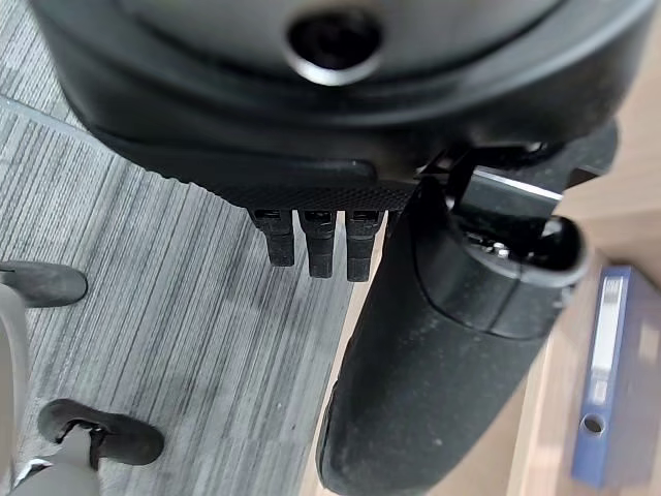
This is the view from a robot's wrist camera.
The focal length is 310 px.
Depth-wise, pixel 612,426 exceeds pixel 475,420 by 30.3 centimeters.
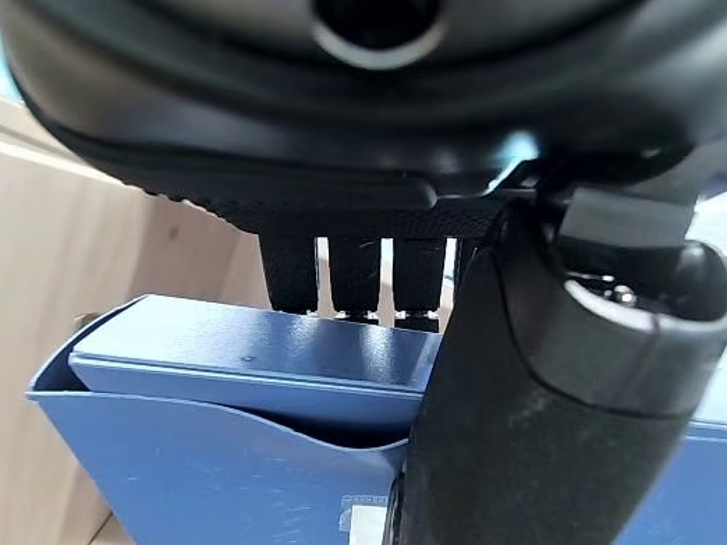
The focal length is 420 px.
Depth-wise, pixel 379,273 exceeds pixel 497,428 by 6.7 centimeters.
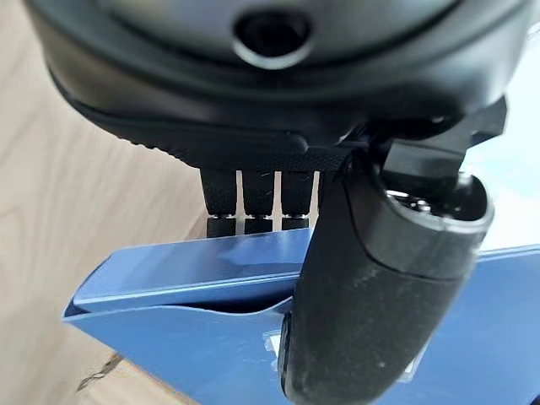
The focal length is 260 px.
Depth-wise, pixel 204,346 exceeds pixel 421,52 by 8.6 centimeters.
